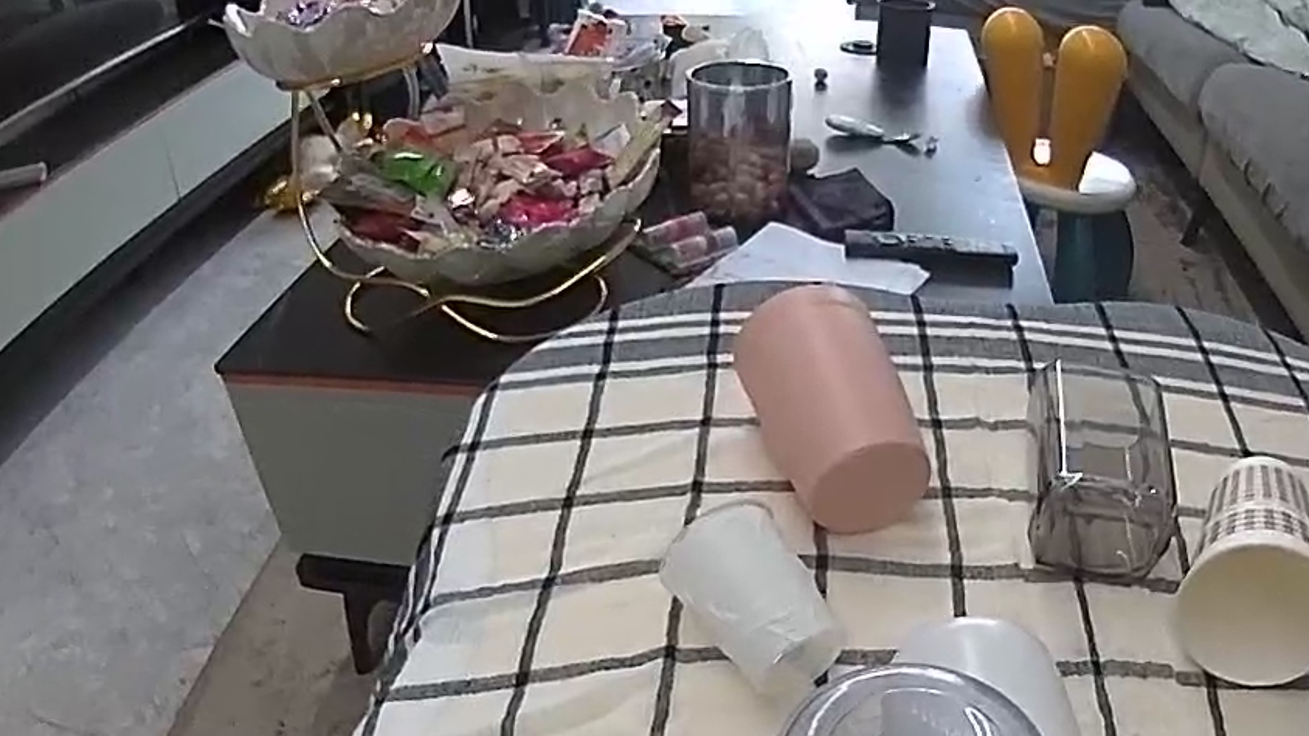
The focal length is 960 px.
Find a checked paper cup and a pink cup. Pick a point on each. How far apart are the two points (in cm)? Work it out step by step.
Checked paper cup: pixel (1260, 570), depth: about 33.9 cm
Pink cup: pixel (832, 406), depth: about 41.1 cm
Gap across the image: about 18.0 cm
Depth gap = 41.1 - 33.9 = 7.2 cm
Total distance = sqrt(gap across the image^2 + depth gap^2) = sqrt(18.0^2 + 7.2^2) = 19.4 cm
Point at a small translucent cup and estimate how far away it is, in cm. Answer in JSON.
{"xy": [751, 595], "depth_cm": 35.1}
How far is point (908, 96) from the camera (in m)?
1.23
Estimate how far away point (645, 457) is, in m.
0.47
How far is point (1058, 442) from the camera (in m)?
0.42
